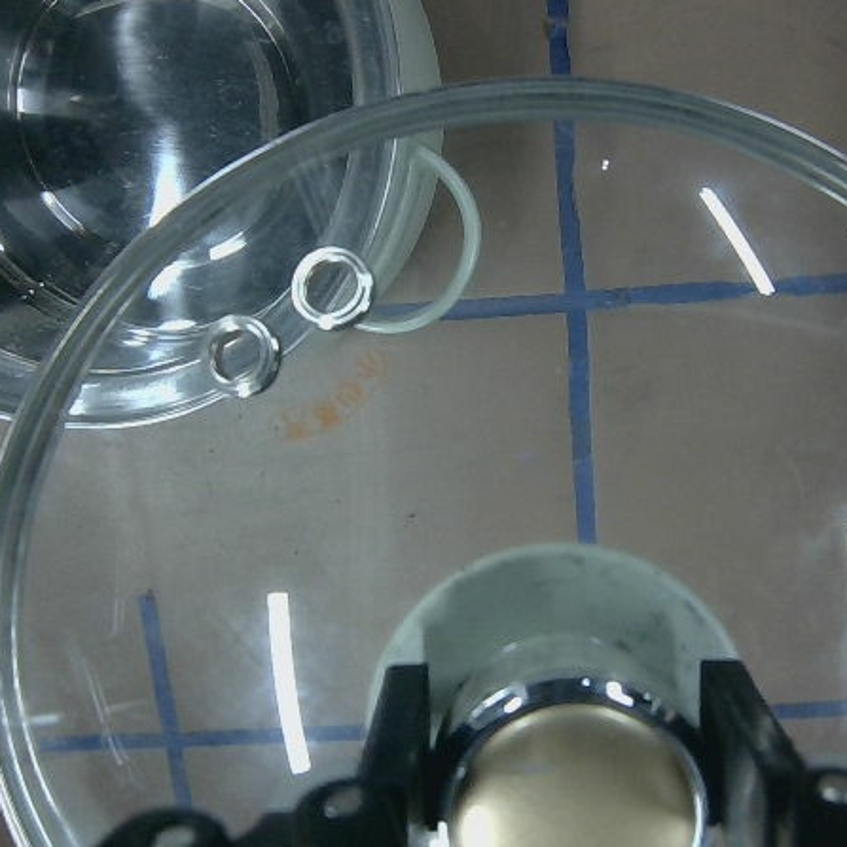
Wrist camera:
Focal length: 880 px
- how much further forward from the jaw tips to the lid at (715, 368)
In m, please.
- Approximately 0.299 m.
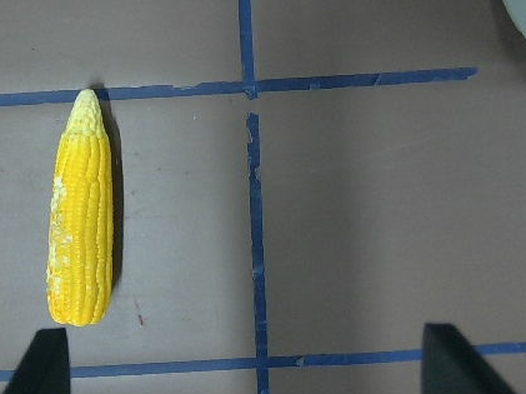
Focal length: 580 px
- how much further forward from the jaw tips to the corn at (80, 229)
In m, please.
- Approximately 0.278 m.
